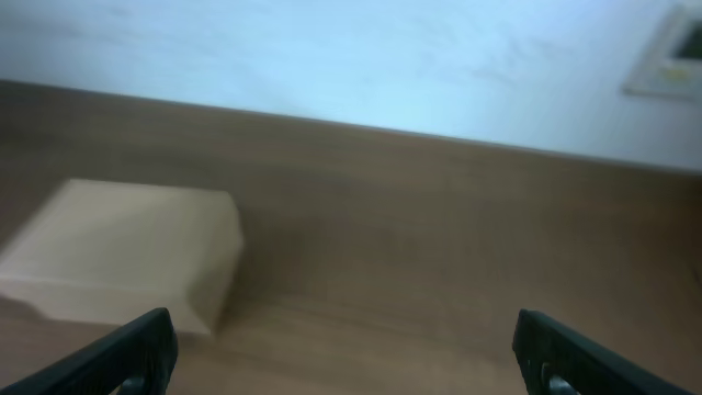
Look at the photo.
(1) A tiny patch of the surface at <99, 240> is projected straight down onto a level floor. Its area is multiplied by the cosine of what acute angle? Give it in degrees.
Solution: Roughly 1 degree.
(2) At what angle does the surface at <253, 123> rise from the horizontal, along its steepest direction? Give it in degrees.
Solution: Roughly 0 degrees.
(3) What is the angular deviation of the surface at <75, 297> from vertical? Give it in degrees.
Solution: Roughly 3 degrees.
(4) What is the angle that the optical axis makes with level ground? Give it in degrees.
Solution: Roughly 45 degrees.
